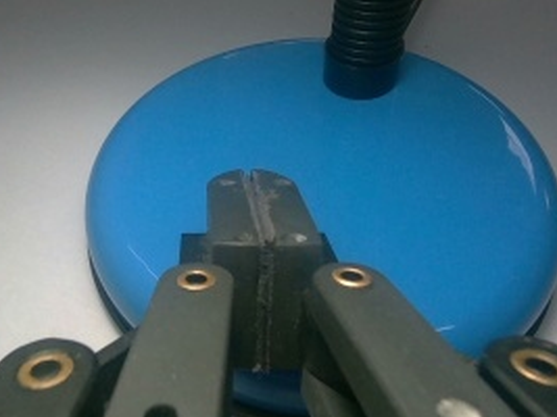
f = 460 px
Camera-to-point at 453,65 range? Round it. Reply in plain English.
It's about 0.21 m away.
Which one's nearer, the point at 512,263 or the point at 176,138? Reply in plain English.
It looks like the point at 512,263 is nearer.
How far does the camera sit from the point at 230,109? Round it. Reply in plain English.
Estimated at 0.15 m.
What's the z-distance of the point at 63,205 from the camera? Round it. Reply in plain English.
0.15 m from the camera.
If I'm looking through this camera, how far away is the point at 324,217? Round it. Reply in plain English.
0.12 m, roughly.
Would you say the point at 132,5 sits under 0.1 m away from the camera?
No.
How long would a straight line from the point at 230,109 to the point at 132,5 be? Round it. Reply in plain English.
They're about 0.15 m apart.
how far is the point at 512,263 from the point at 176,138 in real life
Round it. Reply in plain English.
The distance is about 0.10 m.
